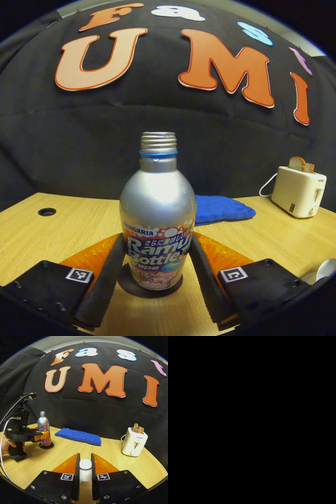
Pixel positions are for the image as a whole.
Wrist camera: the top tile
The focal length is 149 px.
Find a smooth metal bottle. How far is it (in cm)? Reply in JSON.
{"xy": [158, 219], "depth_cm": 8.8}
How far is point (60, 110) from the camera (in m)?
0.314
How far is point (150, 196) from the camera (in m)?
0.092
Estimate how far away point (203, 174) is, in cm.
43.2
